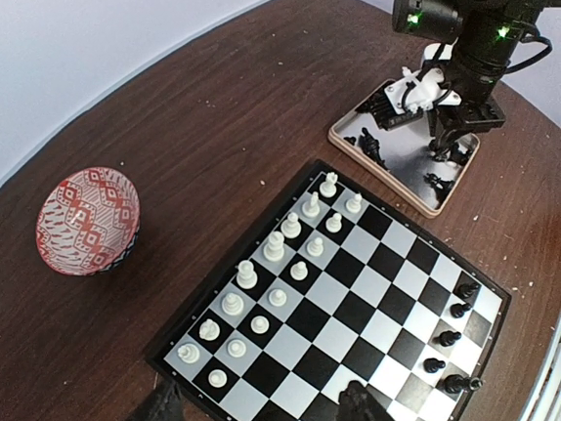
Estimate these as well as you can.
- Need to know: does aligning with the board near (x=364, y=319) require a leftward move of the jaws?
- no
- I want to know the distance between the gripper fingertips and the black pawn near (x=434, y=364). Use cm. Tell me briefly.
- Around 24.7 centimetres to the black pawn near (x=434, y=364).
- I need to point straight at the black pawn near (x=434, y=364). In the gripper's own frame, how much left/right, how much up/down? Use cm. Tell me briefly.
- Move the gripper 16.4 centimetres right and 13.8 centimetres down.
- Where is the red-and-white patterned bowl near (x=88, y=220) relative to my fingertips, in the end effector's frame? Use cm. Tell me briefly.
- You'd move 19.4 centimetres left, 4.5 centimetres down and 24.7 centimetres forward.
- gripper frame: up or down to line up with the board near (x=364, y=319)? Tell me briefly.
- The gripper should go down.
